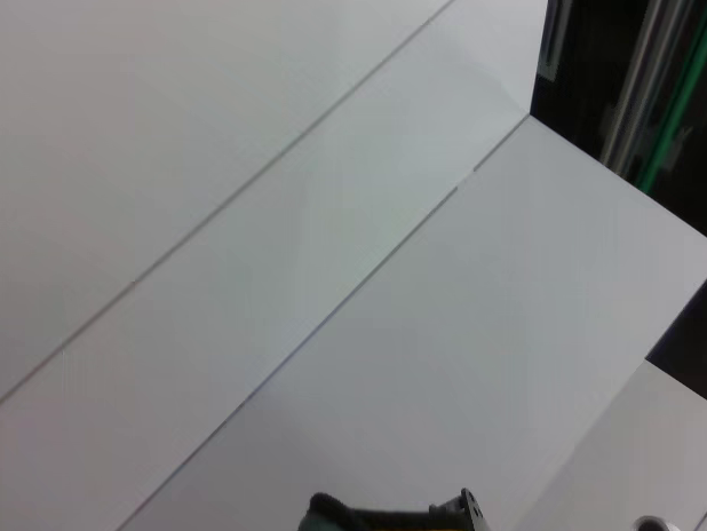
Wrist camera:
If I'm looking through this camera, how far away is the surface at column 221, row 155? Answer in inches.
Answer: Around 26.7 in.
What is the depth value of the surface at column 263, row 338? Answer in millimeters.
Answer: Around 926 mm.
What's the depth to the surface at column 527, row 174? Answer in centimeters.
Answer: Around 113.9 cm.
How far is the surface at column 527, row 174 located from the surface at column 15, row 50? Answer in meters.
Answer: Around 0.844 m.
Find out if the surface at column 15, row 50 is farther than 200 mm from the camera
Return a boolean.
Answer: True
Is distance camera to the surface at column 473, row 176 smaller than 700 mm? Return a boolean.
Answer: False
